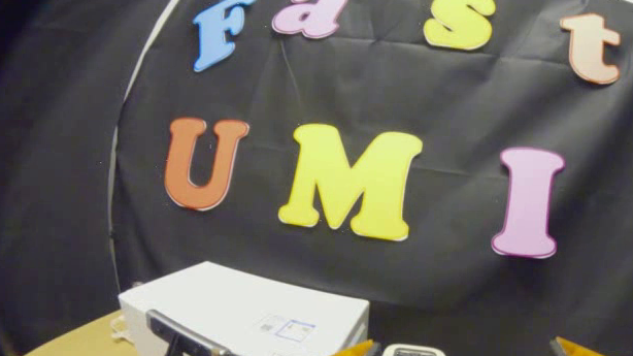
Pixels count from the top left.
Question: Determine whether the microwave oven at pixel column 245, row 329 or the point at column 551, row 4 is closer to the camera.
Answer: The microwave oven at pixel column 245, row 329.

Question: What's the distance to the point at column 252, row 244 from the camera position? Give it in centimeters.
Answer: 93.3 cm.

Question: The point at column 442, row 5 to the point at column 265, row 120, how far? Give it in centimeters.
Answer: 63.5 cm.

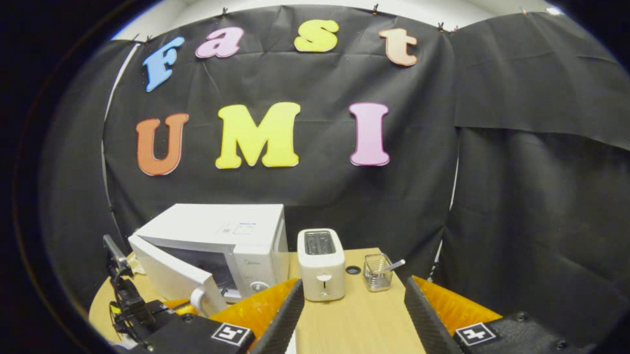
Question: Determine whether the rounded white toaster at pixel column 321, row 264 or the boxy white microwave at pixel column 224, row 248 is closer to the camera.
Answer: The boxy white microwave.

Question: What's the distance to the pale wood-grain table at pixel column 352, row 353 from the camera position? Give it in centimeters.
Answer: 30.1 cm.

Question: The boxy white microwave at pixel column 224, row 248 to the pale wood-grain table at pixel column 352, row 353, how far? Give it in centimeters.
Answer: 40.1 cm.

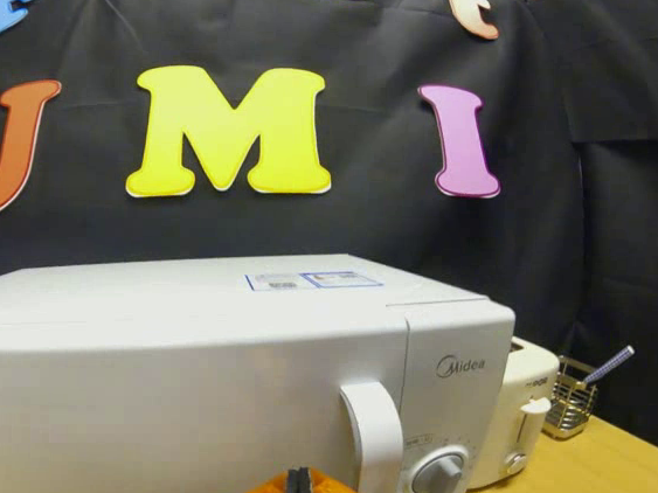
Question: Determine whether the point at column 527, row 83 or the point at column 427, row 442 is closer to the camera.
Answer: The point at column 427, row 442.

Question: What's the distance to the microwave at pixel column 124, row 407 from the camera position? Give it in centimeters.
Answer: 11.8 cm.

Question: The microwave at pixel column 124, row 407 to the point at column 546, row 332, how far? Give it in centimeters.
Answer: 92.0 cm.

